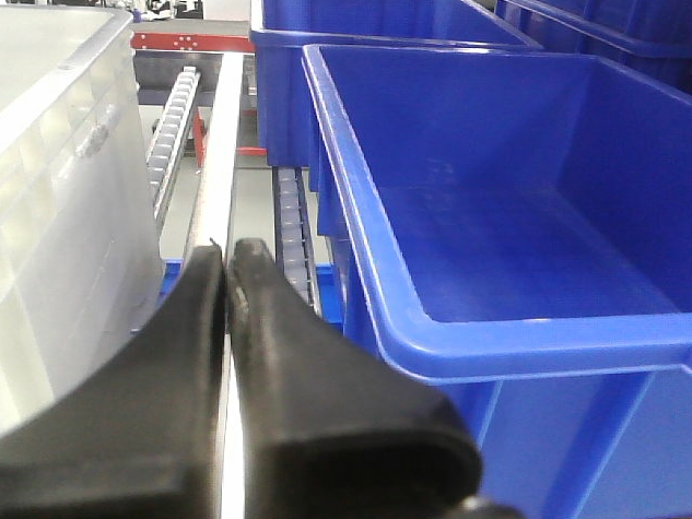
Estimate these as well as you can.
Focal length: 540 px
Can you tell me which is farther away, the spot at pixel (472, 412) or the spot at pixel (156, 475)?
1. the spot at pixel (472, 412)
2. the spot at pixel (156, 475)
1.
From the camera's point of view, how much farther is the spot at pixel (157, 293) than the spot at pixel (32, 296)?
1. 206 millimeters
2. 95 millimeters
3. 305 millimeters
4. 140 millimeters
3.
In the actual world, the spot at pixel (514, 457) is how far from the spot at pixel (174, 318)?
1. 208 millimeters
2. 403 millimeters
3. 782 millimeters
1.
Which object has the greater depth, the spot at pixel (373, 78) or the spot at pixel (174, 318)?
1. the spot at pixel (373, 78)
2. the spot at pixel (174, 318)
1.
does the camera sit more than 200 millimeters from the spot at pixel (514, 457)
1. No
2. Yes
2.
Give me the direct distance from the spot at pixel (157, 293) to the spot at pixel (156, 475).
1. 876 millimeters
2. 511 millimeters
2.
